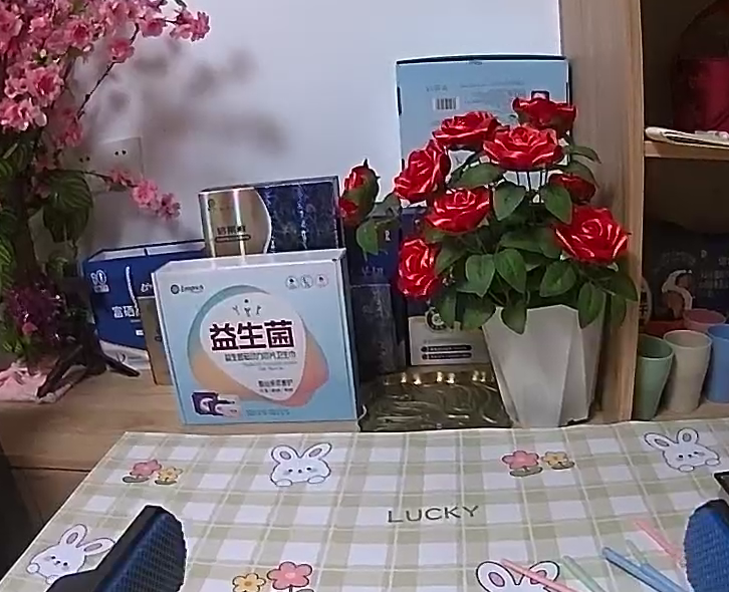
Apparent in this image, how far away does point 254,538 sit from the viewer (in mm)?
584

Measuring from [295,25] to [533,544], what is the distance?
88.8 centimetres

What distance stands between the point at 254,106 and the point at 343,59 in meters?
0.18

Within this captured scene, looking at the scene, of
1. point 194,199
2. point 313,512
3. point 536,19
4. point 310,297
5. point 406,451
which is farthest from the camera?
point 194,199

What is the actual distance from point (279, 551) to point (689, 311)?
27.83 inches

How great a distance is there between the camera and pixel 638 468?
0.63m

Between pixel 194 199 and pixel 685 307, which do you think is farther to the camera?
pixel 194 199

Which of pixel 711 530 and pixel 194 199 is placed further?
pixel 194 199

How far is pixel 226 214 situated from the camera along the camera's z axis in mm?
922

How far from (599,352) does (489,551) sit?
0.37 metres

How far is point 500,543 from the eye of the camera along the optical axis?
0.54 m

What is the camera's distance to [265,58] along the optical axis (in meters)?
1.02

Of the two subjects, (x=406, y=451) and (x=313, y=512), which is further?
(x=406, y=451)

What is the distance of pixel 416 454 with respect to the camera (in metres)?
0.72

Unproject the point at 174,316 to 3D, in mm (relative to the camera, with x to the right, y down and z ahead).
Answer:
(-271, 27, 851)

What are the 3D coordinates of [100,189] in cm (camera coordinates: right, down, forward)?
(-49.5, -20.2, 107.5)

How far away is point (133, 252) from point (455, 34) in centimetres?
68.0

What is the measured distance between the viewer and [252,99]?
41.17 inches

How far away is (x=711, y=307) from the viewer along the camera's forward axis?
0.95 meters

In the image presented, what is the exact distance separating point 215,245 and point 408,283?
0.36 meters

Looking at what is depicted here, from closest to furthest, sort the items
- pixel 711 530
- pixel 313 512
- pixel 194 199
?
pixel 711 530, pixel 313 512, pixel 194 199

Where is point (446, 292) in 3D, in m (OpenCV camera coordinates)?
(0.096, -0.004, 0.721)

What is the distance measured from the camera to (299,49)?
1010mm
